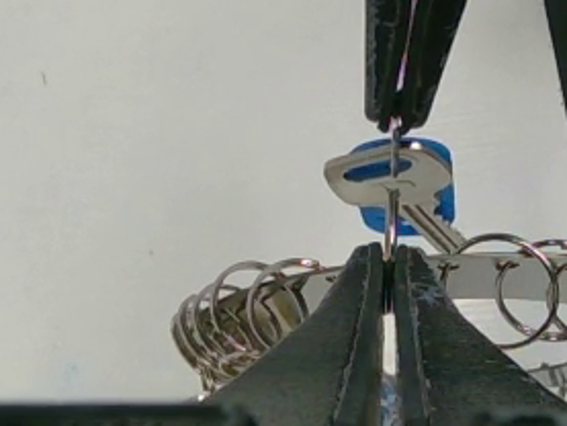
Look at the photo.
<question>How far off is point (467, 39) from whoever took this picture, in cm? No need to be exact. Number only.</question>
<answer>52</answer>
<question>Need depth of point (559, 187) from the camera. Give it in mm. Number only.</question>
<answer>460</answer>
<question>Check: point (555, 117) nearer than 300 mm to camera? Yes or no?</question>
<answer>No.</answer>
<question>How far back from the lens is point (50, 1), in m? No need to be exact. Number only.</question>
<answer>0.60</answer>
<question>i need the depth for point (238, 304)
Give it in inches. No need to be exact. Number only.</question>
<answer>7</answer>
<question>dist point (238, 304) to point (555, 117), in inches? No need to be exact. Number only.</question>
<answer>14</answer>
